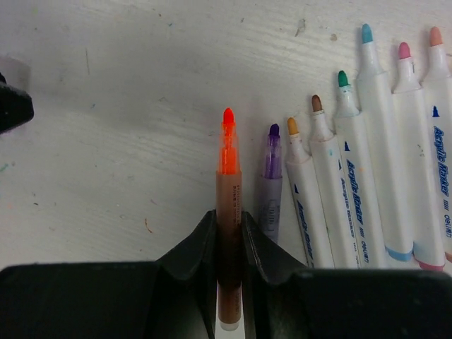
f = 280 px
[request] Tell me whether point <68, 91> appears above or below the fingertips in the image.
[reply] Point <68, 91> appears above the fingertips in the image.
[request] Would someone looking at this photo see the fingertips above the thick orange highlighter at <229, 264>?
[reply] Yes.
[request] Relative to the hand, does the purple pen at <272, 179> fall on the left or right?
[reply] The purple pen at <272, 179>? right.
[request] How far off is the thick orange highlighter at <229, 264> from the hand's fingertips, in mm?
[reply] roughly 34 mm
